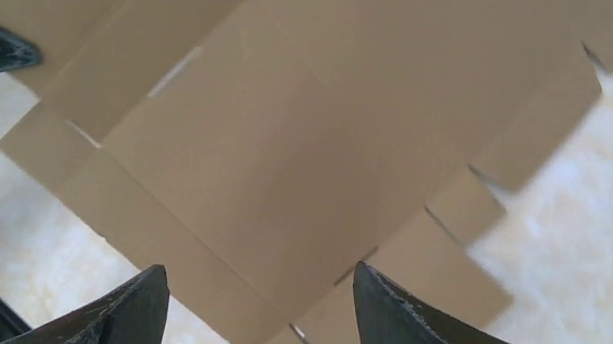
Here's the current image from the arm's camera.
Q1. Verify: TCP axis passes within 5 cm of the cardboard seen at (266, 135). True or false?
A1. False.

Q2. How far forward must the end effector still travel before its fingertips draw even with the cardboard seen at (266, 135)? I need it in cm. Reply in plain English.
A2. Around 22.1 cm to go.

